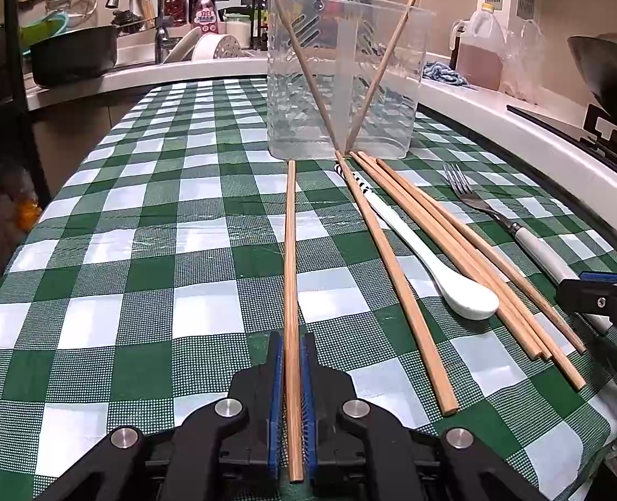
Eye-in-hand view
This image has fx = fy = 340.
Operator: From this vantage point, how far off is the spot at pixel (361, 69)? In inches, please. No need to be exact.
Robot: 10 inches.
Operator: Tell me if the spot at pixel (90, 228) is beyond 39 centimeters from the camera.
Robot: No.
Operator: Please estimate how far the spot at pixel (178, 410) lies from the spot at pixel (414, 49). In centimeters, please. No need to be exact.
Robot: 33 centimeters.
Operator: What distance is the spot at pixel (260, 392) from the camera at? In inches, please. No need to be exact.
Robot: 3 inches.
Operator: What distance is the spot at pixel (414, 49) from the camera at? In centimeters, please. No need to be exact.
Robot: 26 centimeters.
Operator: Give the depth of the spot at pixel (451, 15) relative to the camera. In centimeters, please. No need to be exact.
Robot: 77 centimeters.
